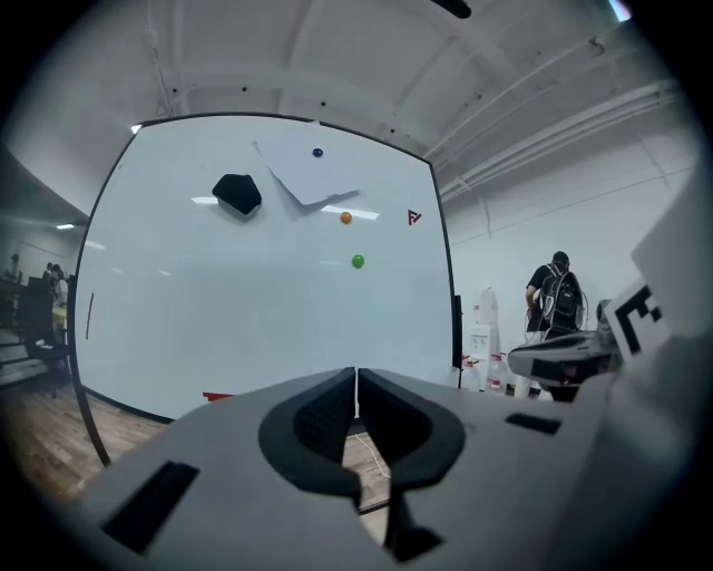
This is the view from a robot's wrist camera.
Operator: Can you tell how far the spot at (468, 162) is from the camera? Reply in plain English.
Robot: The camera is 211.1 centimetres from the spot at (468, 162).
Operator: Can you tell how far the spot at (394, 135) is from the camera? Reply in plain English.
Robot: The camera is 218.1 centimetres from the spot at (394, 135).
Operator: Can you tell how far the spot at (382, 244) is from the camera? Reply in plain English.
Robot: The camera is 45.4 centimetres from the spot at (382, 244).
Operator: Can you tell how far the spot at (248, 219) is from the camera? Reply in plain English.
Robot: The camera is 33.6 centimetres from the spot at (248, 219).
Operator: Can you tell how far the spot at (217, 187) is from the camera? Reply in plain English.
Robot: The camera is 28.3 centimetres from the spot at (217, 187).
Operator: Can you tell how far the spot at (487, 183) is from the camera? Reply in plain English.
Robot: The camera is 210.7 centimetres from the spot at (487, 183).
